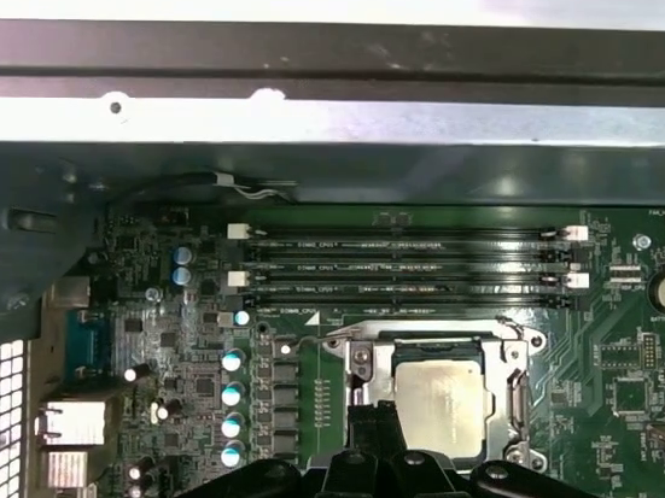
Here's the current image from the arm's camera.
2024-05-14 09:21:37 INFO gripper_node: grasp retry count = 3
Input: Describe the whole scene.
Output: A green computer motherboard sits inside a metal case, seen from above. It has a row of long memory slots, a square metal-topped processor in its socket, and many small components to the left. A black gripper reaches in from the bottom edge of the picture.
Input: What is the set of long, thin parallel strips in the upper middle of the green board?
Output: They are memory slots on the motherboard.
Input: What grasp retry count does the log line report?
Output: The log line reports a grasp retry count of 3.
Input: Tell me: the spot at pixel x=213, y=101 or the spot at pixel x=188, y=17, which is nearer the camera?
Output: It looks like the spot at pixel x=213, y=101 is nearer.
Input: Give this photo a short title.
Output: Gripper over a computer motherboard
